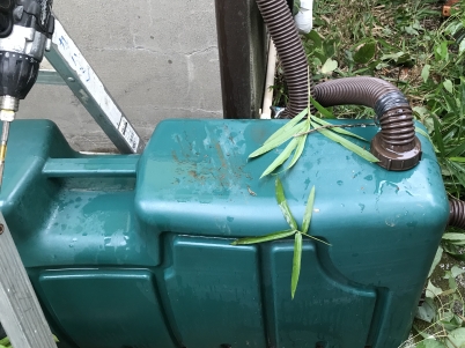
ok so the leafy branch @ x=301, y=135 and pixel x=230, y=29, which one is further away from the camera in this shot pixel x=230, y=29
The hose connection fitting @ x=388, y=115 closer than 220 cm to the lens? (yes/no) Yes.
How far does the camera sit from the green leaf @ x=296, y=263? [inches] 45.3
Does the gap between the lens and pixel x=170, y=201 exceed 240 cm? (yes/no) No.
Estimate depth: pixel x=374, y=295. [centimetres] 124.7
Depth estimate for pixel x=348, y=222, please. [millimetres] 1131
